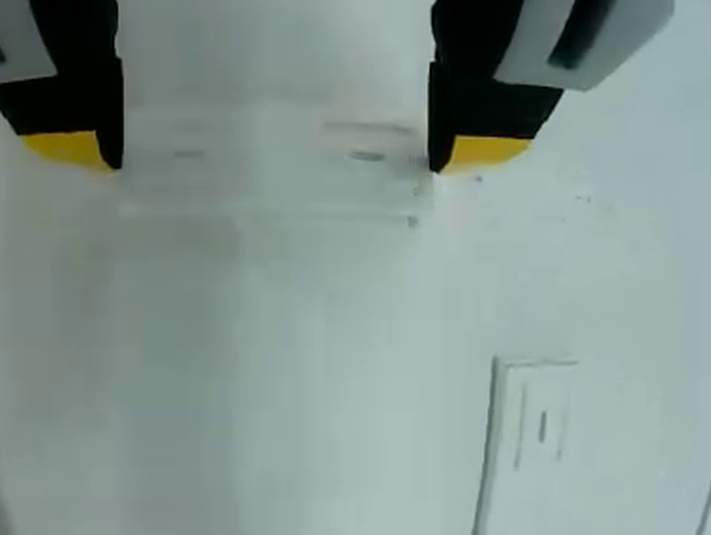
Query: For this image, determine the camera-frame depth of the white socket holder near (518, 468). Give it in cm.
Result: 13.4 cm
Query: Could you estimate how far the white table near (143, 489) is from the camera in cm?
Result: 10.8 cm
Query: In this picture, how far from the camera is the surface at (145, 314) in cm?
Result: 11.7 cm
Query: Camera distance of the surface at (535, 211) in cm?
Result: 14.9 cm
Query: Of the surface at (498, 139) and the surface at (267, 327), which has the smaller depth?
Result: The surface at (498, 139)
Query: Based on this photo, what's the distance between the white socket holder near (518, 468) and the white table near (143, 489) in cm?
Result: 14.3 cm
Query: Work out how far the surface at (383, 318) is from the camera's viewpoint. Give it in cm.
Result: 13.2 cm
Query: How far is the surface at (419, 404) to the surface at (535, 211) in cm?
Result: 8.9 cm
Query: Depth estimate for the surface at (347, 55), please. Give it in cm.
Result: 14.4 cm
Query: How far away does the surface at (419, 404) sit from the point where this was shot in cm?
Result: 13.0 cm
